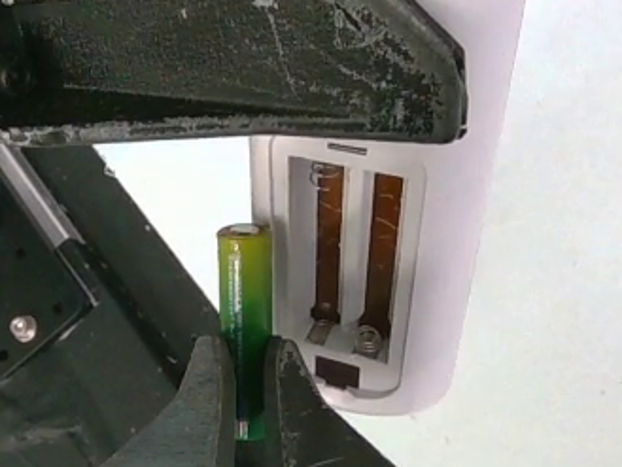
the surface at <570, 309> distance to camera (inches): 13.7
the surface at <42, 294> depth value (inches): 15.5
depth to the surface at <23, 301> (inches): 15.6
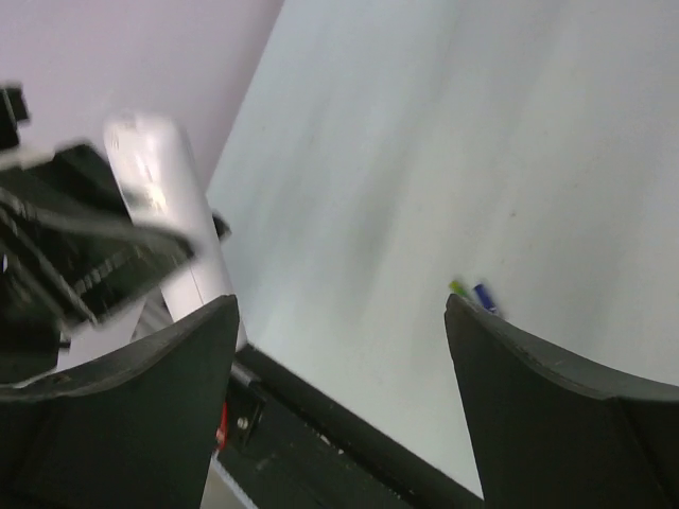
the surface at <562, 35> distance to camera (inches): 16.0
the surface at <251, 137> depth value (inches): 28.4
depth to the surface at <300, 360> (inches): 20.2
